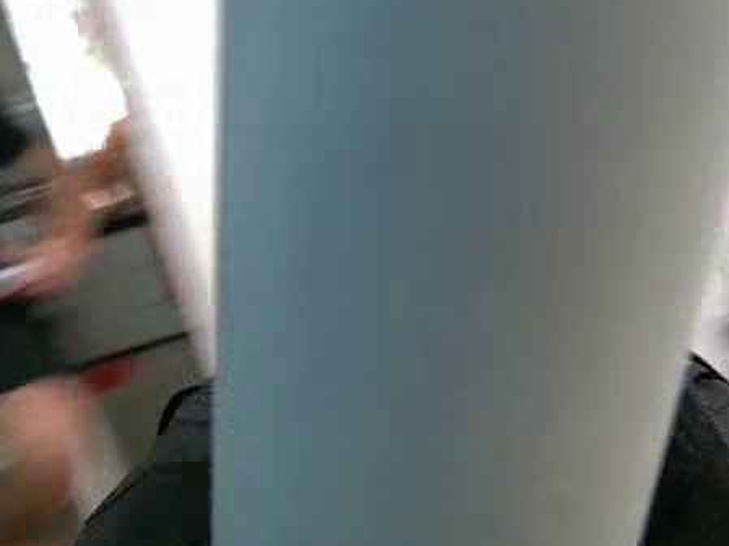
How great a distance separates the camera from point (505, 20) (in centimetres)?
3.8

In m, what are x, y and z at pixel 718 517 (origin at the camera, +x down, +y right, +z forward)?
(0.025, 0.036, 0.063)

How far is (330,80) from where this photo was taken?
39 millimetres

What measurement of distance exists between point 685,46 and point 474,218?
0.66 inches

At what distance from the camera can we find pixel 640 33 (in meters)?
0.039

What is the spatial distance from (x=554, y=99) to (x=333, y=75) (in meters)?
0.013

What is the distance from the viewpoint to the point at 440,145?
0.040m

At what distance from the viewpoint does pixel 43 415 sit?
2.978ft

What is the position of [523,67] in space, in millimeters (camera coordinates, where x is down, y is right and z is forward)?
(-12, 10, 39)

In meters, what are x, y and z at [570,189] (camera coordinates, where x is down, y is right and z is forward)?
(-0.005, 0.013, 0.041)

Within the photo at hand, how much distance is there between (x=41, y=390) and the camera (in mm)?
932

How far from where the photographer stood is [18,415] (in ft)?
2.959

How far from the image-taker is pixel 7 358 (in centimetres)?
98.8

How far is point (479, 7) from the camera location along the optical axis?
3.8 cm
